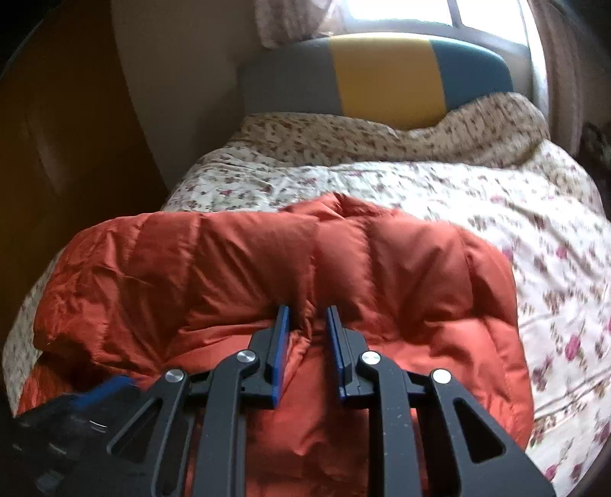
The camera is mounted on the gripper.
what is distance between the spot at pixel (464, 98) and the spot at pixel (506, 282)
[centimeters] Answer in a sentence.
Measured point to point, the spot at pixel (464, 98) and the spot at pixel (506, 282) are 86.3 centimeters apart.
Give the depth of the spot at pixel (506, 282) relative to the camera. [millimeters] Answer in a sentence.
The spot at pixel (506, 282) has a depth from the camera of 109 millimeters.
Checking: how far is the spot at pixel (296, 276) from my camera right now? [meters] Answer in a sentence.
The distance between the lens and the spot at pixel (296, 276) is 0.123 meters.
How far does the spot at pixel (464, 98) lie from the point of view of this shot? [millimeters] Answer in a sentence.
Looking through the camera, the spot at pixel (464, 98) is about 555 millimeters away.
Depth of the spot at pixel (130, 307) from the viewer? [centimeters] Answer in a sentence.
The estimated depth of the spot at pixel (130, 307) from the camera is 13.2 centimeters.
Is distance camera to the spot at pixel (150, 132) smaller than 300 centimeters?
yes
